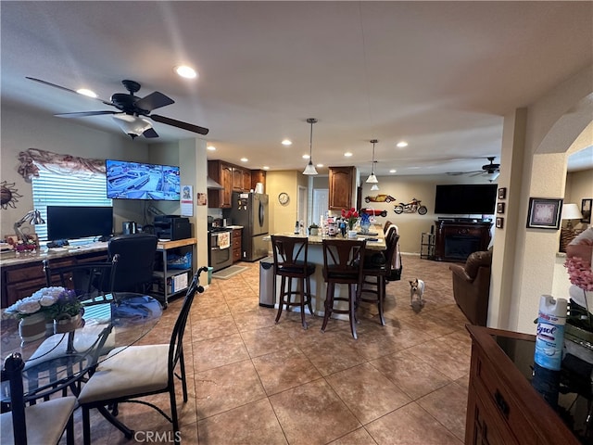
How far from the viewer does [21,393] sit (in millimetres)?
939

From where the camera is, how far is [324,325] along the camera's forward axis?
9.47 ft

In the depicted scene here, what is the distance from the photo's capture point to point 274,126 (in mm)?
3135

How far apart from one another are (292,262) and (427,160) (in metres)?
4.05

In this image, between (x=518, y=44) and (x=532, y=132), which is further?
(x=532, y=132)

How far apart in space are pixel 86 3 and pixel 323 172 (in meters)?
6.68

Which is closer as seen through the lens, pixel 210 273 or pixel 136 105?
pixel 136 105

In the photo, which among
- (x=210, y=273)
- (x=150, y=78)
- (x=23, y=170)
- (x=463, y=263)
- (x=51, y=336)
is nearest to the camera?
(x=51, y=336)

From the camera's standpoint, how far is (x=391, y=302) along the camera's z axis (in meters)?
3.80

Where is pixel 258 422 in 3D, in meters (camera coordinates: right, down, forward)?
(-0.25, 1.33, 1.66)

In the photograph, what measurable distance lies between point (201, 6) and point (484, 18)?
1.41m

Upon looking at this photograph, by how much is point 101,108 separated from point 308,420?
3511mm

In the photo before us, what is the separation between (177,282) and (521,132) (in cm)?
453

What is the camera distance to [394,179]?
25.1ft

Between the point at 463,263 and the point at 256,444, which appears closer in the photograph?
the point at 256,444

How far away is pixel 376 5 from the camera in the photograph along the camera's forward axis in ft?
3.92

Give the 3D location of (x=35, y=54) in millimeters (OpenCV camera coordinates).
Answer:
(-1760, -1135, 1685)

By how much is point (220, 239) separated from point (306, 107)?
3.46 m

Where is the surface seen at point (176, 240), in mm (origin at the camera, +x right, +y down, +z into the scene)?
(-1761, 265, 3664)

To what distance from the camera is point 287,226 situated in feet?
23.4

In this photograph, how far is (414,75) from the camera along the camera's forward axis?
1.85 meters

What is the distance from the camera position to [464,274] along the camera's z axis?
3.26 metres

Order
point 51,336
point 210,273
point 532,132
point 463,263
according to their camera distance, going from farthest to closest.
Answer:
point 463,263 > point 210,273 > point 532,132 > point 51,336
